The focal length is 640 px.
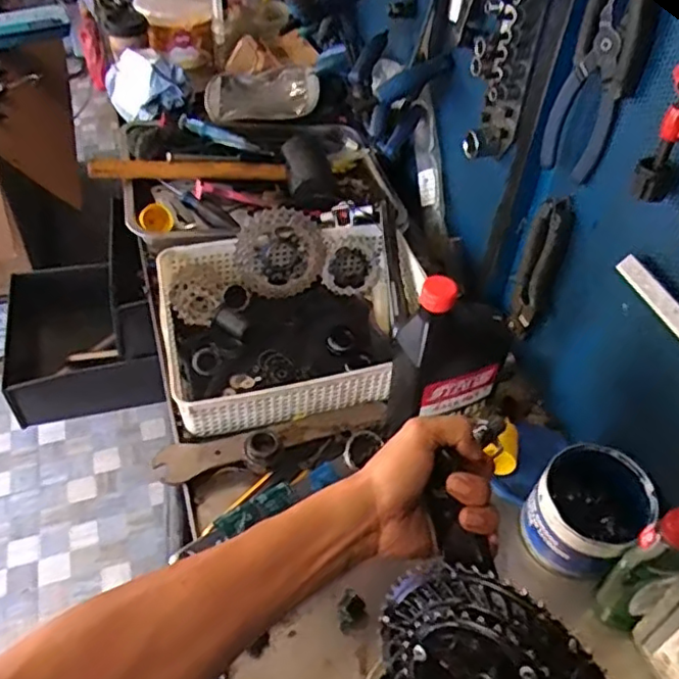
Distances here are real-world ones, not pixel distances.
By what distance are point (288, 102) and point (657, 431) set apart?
735mm

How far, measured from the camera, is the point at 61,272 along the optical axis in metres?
1.298

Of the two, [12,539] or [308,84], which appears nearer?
[308,84]

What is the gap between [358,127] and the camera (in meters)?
1.082

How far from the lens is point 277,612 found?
1.373 feet

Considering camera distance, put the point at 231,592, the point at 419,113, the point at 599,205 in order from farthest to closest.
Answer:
the point at 419,113
the point at 599,205
the point at 231,592

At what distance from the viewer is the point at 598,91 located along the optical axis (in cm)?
56.6

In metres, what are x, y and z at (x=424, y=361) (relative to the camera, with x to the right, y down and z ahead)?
(0.078, 0.021, 0.589)

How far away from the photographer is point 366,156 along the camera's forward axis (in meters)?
1.027

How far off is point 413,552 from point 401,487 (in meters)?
0.053

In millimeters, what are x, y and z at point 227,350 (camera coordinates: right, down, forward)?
(-140, 14, 797)

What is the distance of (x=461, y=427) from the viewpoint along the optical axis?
0.461 metres

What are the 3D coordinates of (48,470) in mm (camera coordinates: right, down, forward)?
(-762, 342, 1672)

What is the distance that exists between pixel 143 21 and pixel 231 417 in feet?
3.070

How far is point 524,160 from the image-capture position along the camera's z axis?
0.686 m

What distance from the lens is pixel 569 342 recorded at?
2.346 feet

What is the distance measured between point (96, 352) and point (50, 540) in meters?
0.581

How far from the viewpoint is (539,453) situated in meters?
0.699

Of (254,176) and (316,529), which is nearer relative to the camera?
(316,529)

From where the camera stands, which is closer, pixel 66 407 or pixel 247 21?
pixel 66 407

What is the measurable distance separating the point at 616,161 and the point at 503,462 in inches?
12.87

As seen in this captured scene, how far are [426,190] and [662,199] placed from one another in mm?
457

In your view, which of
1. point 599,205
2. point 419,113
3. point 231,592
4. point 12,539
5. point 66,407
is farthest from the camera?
point 12,539
